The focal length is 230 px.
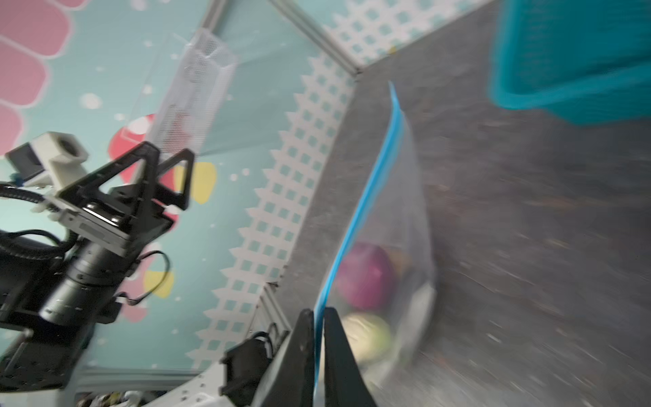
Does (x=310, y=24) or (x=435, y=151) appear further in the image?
(x=310, y=24)

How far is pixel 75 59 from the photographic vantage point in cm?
48.3

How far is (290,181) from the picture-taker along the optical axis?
0.737 metres

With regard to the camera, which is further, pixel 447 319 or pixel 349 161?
pixel 349 161

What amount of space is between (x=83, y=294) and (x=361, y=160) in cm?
49.6

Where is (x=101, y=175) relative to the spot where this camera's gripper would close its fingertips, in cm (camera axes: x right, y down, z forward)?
(-19.3, -6.6, 10.8)

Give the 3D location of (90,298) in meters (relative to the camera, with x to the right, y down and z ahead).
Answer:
(-0.248, 0.105, 0.246)

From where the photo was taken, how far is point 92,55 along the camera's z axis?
19.45 inches

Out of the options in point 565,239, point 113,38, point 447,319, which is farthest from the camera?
point 113,38

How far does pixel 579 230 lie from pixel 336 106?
0.675 m

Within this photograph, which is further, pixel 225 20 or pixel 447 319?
pixel 225 20

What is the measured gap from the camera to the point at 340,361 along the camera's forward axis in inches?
2.59

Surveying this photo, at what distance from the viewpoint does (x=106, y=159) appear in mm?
523

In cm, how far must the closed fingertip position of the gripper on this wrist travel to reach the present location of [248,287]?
69.4

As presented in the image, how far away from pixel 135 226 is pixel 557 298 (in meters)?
0.397

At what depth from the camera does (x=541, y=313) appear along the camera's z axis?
220 mm

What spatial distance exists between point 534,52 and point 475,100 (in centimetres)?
11.4

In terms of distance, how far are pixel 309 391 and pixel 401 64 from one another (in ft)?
2.038

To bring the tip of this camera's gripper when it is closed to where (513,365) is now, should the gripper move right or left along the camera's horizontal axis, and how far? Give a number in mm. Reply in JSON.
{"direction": "right", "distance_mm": 191}

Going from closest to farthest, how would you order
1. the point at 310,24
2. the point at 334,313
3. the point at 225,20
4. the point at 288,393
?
the point at 288,393 → the point at 334,313 → the point at 225,20 → the point at 310,24

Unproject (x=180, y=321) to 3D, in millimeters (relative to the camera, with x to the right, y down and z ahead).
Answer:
(-389, 330, 633)

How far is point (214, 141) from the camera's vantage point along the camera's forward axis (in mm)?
622

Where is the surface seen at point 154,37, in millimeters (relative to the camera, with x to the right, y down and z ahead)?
(-392, -346, 538)

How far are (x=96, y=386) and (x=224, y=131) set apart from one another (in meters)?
0.646

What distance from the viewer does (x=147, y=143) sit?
0.213 m

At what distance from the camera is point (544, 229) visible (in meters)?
0.239

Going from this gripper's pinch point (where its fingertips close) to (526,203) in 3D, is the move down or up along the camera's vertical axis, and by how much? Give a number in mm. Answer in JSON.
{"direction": "up", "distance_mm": 41}
